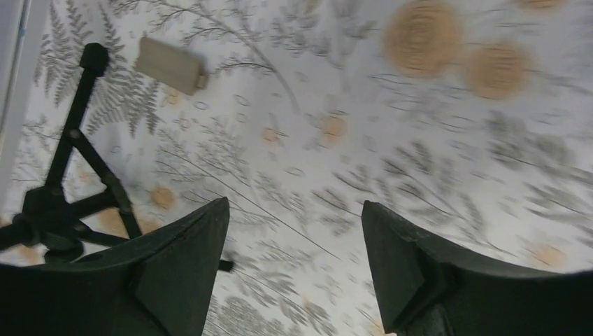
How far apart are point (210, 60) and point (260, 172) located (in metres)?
0.081

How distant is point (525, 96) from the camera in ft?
0.492

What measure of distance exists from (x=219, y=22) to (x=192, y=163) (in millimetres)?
98

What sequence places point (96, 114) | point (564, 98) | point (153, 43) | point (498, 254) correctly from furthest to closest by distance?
point (96, 114), point (153, 43), point (498, 254), point (564, 98)

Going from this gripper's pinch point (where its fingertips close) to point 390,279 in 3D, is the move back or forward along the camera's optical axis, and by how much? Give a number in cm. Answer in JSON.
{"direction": "back", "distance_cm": 4.4}

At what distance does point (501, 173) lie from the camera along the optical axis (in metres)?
0.161

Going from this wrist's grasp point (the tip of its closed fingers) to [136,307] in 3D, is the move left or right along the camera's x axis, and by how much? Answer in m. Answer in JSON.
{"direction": "left", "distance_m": 0.034}

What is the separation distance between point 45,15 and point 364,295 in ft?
1.045

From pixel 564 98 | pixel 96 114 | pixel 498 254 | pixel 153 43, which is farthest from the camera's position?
pixel 96 114

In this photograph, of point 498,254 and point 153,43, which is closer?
point 498,254

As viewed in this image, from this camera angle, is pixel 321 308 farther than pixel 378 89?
Yes

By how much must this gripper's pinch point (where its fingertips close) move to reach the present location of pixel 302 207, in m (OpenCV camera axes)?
(0.005, 0.006, 0.053)

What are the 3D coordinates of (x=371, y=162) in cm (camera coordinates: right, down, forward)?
(4.4, -0.5, 18.1)

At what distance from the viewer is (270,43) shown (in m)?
0.183

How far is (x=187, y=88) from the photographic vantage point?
20.7 cm

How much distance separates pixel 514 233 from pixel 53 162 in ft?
0.925

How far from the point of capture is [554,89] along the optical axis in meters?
0.146

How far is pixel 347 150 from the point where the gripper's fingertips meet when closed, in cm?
5.7

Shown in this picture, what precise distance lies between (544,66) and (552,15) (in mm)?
23

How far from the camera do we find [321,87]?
0.180 metres

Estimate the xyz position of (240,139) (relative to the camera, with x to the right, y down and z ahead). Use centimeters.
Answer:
(-3.9, -2.1, 20.4)

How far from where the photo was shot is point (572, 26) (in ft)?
0.454

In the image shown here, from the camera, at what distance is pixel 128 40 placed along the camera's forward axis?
214 millimetres

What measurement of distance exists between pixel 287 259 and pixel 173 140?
0.120 metres

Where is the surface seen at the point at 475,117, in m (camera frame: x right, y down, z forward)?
(0.094, -0.028, 0.159)

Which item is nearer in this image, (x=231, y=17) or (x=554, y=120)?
(x=554, y=120)

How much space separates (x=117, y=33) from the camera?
0.215m
